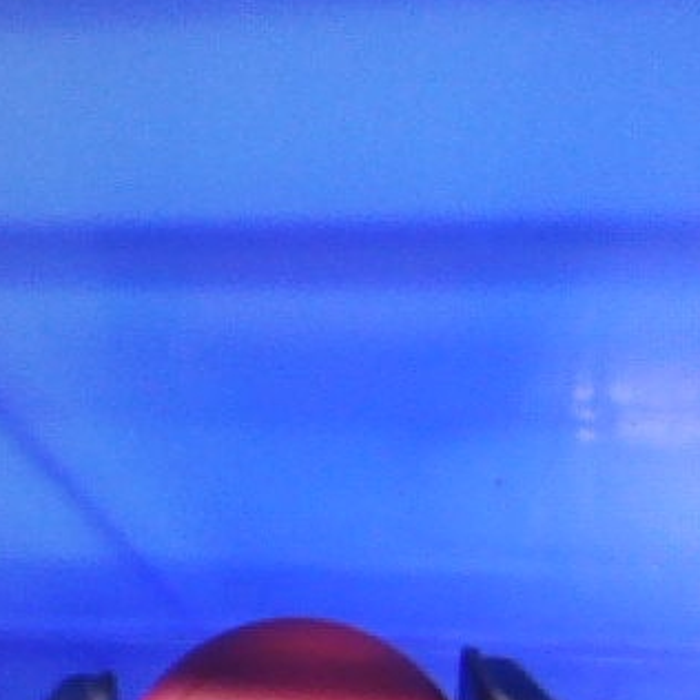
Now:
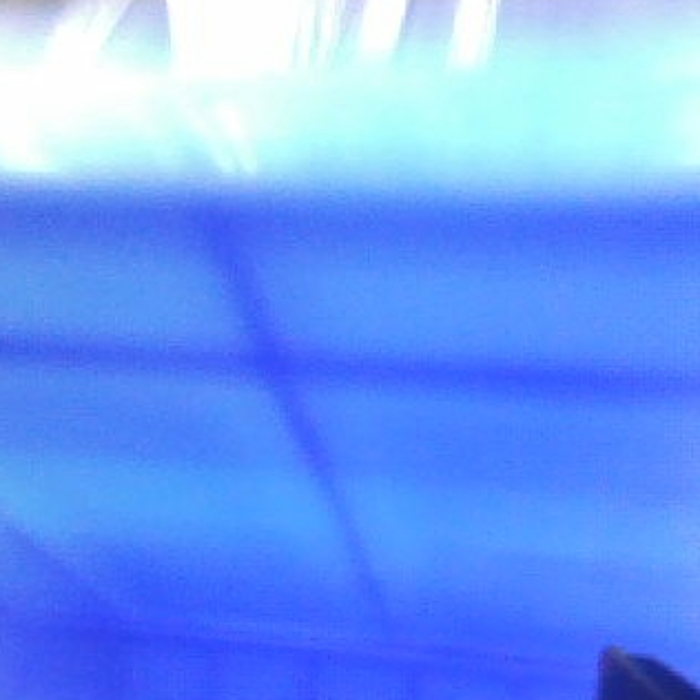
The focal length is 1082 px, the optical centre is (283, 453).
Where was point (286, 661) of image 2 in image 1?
[78, 659]
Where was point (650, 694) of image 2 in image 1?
on the gripper
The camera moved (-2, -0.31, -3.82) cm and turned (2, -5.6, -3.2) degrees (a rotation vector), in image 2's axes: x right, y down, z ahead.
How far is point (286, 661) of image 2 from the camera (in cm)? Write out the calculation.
Same point in image 1: (78, 659)
Lens distortion: small
Corrected for the turn = (78, 659) rotated by (-2, 5.6, 3.2) degrees = (173, 686)
Shift in x = 173 − 286 = -113 px
Pixels from centre = 173 − 283 = -110 px
Depth = (focal length × move right − pixels from centre × move ahead) / shift = (1082 × (-2) − (-110) × (-3.82)) / (-113) = (-2164 − 420.2) / (-113) = -2584.2 / (-113) = 22.9 cm
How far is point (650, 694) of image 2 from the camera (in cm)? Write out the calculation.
Same point in image 1: it moves with the camera, so can't triangulate
Estimated depth ≈ 10.3 cm
